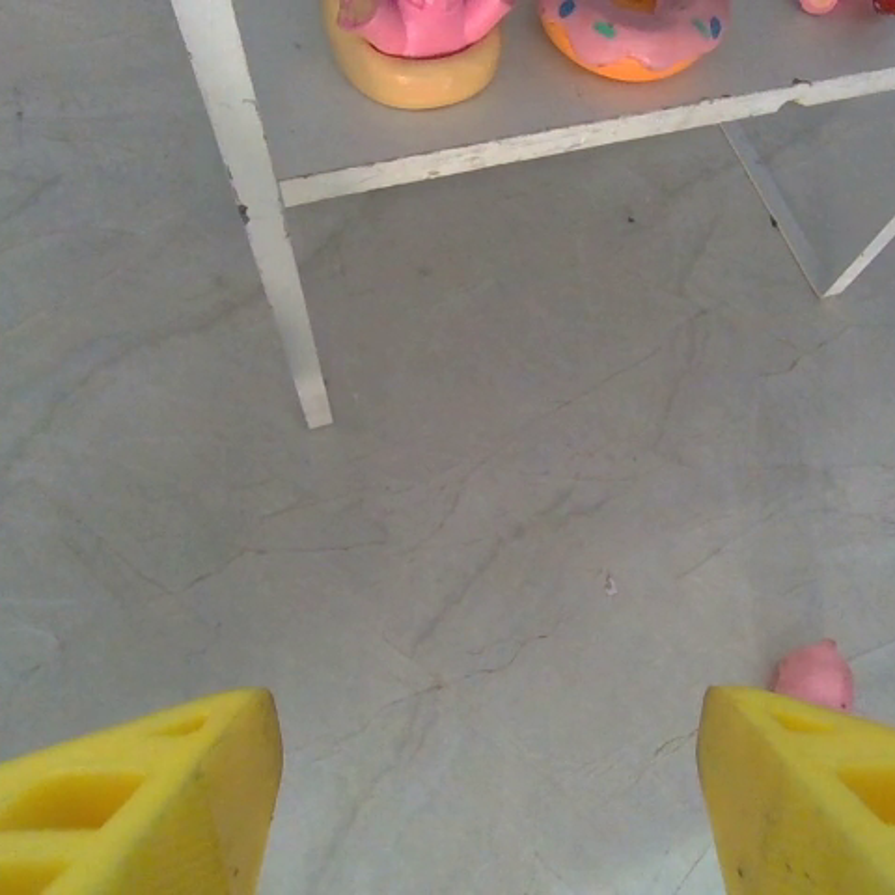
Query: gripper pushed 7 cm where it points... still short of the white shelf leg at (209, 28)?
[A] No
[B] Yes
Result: [B] Yes
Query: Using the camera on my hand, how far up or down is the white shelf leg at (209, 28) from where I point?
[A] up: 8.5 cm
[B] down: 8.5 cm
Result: [A] up: 8.5 cm
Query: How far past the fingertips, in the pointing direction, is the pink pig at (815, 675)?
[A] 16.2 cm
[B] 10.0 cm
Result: [A] 16.2 cm
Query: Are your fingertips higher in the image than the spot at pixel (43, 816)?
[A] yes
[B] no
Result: [A] yes
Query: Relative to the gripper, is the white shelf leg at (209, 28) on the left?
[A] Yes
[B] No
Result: [A] Yes
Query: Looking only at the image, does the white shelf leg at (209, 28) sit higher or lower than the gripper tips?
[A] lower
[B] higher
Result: [B] higher
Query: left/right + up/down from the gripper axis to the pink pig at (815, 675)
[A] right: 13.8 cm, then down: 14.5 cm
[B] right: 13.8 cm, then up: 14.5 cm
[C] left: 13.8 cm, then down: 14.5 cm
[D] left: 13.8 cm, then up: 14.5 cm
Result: [A] right: 13.8 cm, then down: 14.5 cm
